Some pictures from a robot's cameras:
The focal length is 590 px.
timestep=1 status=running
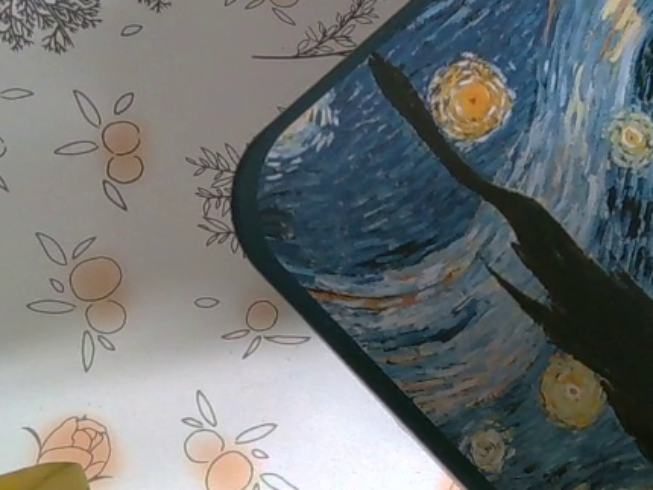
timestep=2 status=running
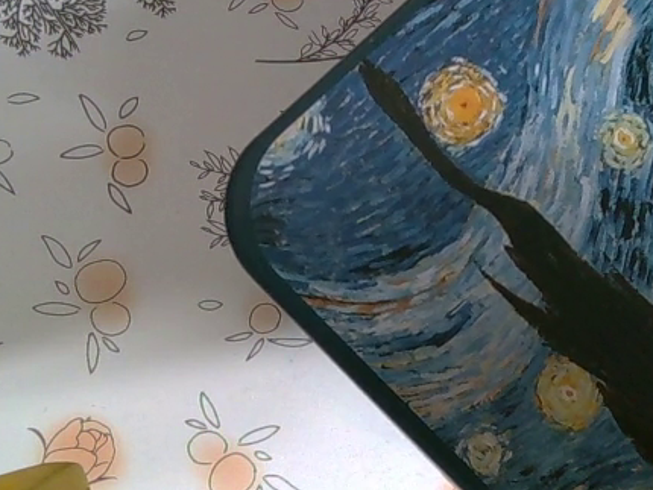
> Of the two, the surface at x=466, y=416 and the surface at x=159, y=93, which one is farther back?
the surface at x=159, y=93
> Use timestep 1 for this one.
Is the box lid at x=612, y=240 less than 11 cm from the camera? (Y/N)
Y
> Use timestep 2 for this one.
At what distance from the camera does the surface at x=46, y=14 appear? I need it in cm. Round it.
16 cm
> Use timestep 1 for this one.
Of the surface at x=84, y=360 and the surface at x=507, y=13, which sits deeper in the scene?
the surface at x=84, y=360
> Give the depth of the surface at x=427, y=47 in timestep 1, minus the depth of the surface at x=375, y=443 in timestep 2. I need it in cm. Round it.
-7 cm
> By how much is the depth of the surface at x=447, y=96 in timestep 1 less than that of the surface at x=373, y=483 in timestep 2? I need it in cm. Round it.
7 cm
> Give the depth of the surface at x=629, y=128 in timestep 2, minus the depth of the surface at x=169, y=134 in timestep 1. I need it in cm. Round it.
-7 cm
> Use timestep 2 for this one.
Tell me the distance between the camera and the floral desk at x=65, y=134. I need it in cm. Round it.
16 cm
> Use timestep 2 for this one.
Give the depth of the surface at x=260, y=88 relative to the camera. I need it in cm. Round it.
16 cm
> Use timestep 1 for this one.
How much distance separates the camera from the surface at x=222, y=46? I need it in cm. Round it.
16 cm
